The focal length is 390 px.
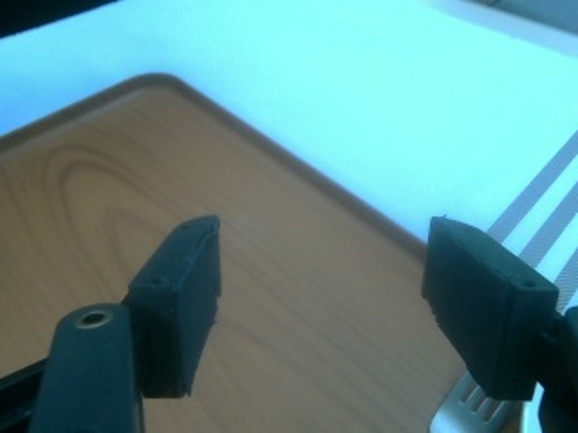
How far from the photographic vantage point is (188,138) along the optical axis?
0.315 meters

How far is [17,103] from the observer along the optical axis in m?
0.353

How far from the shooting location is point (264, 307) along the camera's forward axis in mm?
221

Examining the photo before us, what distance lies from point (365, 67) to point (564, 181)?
0.203 m

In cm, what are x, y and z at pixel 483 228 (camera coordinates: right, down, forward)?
(12.9, 0.8, 26.1)

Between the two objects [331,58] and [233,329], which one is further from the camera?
[331,58]

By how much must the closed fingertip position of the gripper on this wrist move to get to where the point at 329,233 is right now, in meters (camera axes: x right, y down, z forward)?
(0.018, 0.005, 0.141)

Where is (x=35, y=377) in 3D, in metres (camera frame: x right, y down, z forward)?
(-0.041, 0.026, 0.063)

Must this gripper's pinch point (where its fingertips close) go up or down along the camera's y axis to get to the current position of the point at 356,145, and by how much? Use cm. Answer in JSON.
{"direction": "up", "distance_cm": 6.4}

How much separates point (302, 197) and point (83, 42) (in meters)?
0.328

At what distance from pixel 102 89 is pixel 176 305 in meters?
0.360

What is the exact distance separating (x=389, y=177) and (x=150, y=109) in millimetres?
209

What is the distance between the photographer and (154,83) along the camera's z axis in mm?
358

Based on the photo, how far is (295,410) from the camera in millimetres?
186

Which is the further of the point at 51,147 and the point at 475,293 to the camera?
the point at 51,147

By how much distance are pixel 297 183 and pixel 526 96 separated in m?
0.231

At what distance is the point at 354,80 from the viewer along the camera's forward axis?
376mm

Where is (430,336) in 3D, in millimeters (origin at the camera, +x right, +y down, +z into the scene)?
(75, 64, 208)

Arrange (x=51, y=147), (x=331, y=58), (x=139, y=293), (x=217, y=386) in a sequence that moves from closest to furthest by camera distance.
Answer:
1. (x=139, y=293)
2. (x=217, y=386)
3. (x=51, y=147)
4. (x=331, y=58)

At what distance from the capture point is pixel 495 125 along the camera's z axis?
326mm

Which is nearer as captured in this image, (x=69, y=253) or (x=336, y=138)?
(x=69, y=253)

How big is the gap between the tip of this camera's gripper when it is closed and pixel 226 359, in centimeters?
12.0

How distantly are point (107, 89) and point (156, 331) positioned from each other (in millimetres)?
330

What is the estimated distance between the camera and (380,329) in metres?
0.211

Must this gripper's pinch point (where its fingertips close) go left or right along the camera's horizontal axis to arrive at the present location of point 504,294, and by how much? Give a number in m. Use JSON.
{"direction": "right", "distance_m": 0.031}

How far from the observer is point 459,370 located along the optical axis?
0.197 metres

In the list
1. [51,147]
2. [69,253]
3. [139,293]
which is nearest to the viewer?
[139,293]
